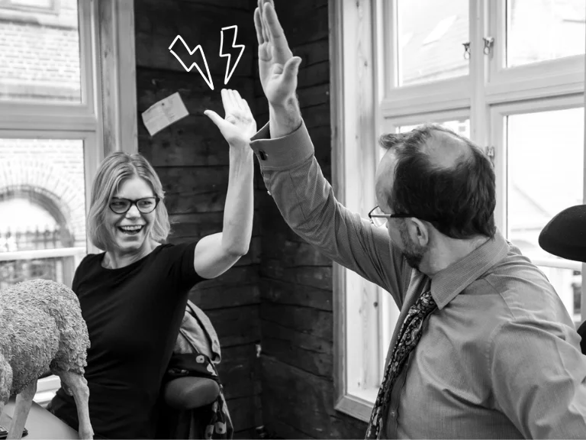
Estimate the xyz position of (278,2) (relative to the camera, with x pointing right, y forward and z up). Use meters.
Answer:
(-0.06, 3.06, 0.99)

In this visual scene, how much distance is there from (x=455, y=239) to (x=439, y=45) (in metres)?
1.50

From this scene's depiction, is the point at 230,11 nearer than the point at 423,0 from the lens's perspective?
No

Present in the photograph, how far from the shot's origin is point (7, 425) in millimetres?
1248

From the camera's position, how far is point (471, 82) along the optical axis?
234 cm

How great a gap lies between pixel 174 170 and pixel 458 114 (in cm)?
128

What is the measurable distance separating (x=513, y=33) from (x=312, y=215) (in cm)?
119

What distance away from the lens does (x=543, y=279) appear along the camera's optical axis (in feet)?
3.80

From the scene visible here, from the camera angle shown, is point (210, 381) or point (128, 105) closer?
point (210, 381)

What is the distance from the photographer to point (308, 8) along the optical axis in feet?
9.43

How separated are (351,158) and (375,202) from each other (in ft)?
0.68

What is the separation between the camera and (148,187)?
1.69 metres

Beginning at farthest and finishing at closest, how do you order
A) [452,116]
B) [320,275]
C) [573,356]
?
[320,275] > [452,116] > [573,356]

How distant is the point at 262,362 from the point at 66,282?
1016mm

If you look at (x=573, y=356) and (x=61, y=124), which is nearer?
(x=573, y=356)

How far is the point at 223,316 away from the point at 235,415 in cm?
49

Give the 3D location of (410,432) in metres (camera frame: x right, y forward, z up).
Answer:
(0.21, 1.17, -0.37)

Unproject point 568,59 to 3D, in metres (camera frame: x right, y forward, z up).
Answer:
(0.83, 2.01, 0.48)

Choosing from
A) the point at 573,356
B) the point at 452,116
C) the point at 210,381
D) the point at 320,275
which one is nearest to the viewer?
the point at 573,356

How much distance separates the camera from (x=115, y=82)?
2802mm

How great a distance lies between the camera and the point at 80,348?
1.20m

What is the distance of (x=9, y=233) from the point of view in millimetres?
2738

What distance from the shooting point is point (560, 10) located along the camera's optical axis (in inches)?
81.3
